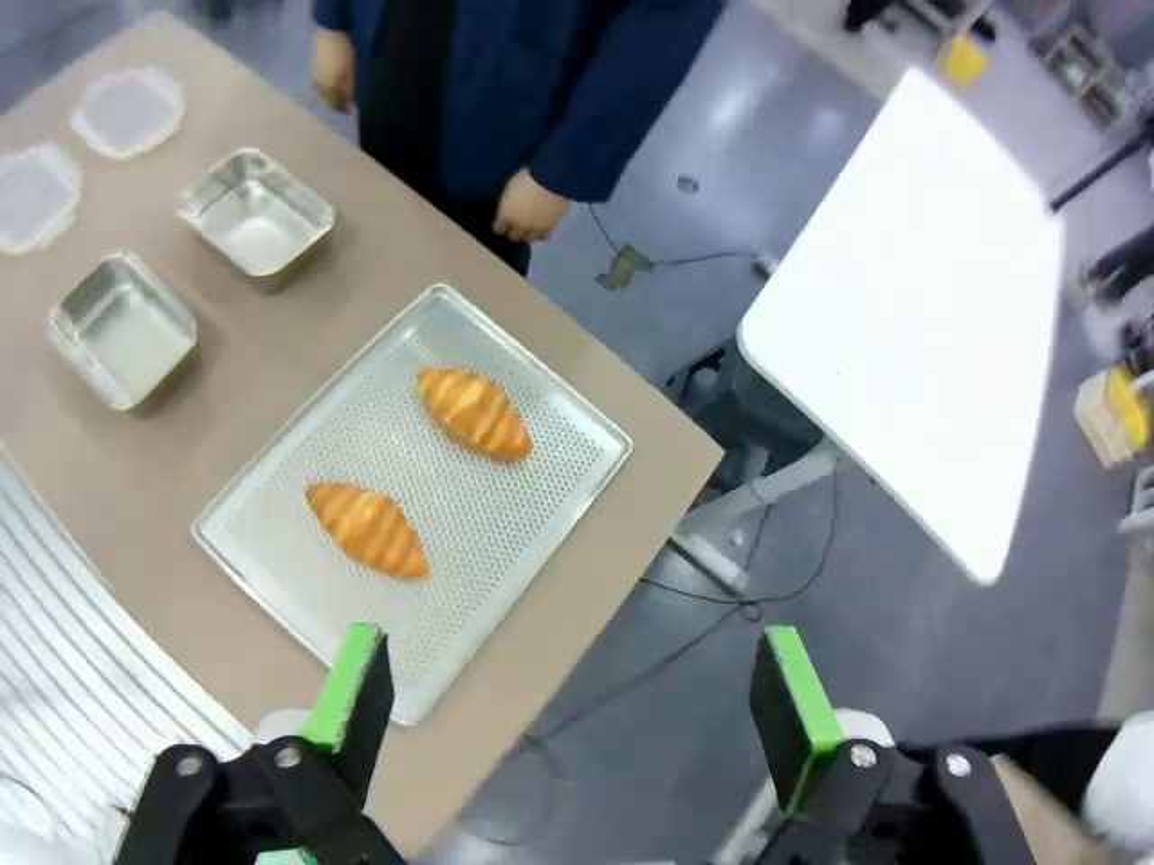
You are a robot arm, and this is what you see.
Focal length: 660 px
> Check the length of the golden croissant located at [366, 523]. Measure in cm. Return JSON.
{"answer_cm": 12.0}
